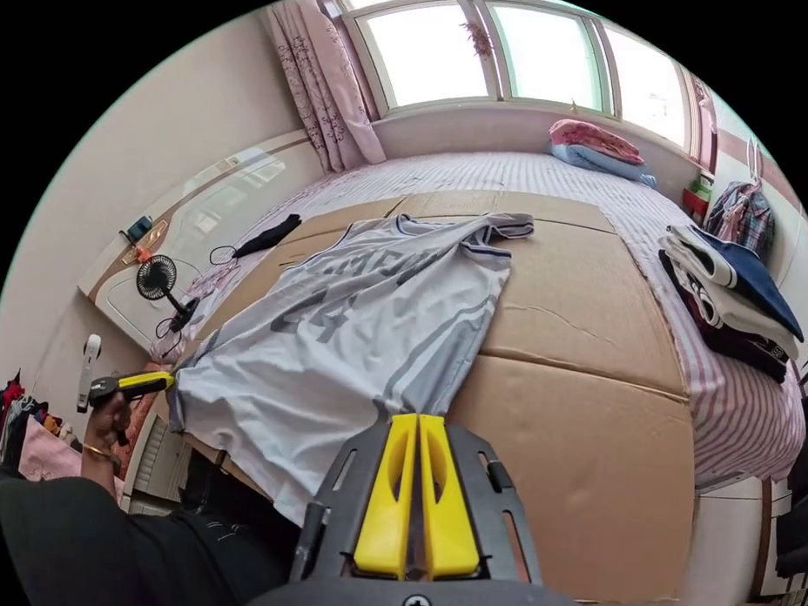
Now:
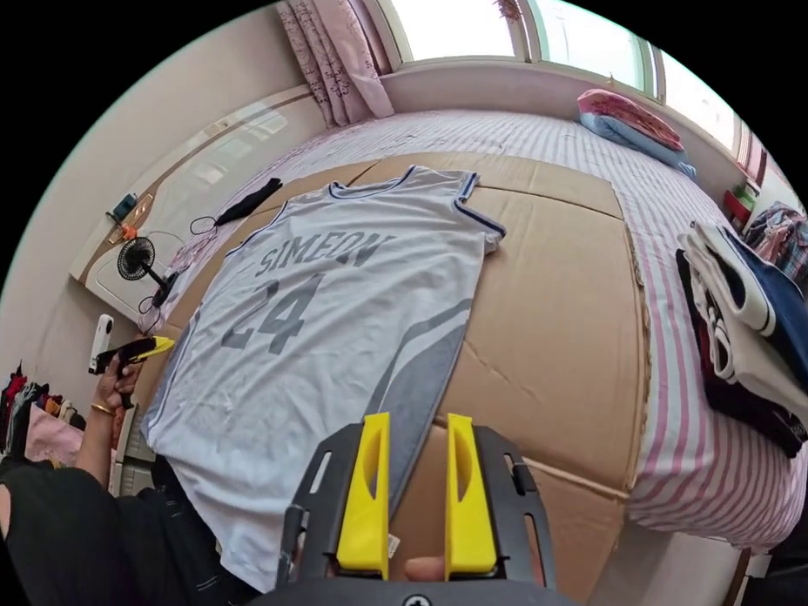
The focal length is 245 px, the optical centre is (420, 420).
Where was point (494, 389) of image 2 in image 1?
[587, 343]
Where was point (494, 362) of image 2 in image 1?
[579, 327]
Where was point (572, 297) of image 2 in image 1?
[607, 287]
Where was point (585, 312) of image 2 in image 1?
[618, 295]
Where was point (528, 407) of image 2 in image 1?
[611, 351]
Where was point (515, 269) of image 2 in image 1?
[564, 272]
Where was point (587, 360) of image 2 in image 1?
[631, 322]
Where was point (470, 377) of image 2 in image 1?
[568, 337]
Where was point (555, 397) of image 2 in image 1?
[624, 344]
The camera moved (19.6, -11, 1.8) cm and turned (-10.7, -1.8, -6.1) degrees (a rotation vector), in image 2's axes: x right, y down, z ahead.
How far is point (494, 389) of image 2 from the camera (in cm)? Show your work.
In image 1: (587, 343)
Lens distortion: too large to triangulate
Depth by eye ~ 26.1 cm
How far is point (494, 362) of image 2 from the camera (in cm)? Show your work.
In image 1: (579, 327)
Lens distortion: too large to triangulate
Depth by eye ~ 27.0 cm
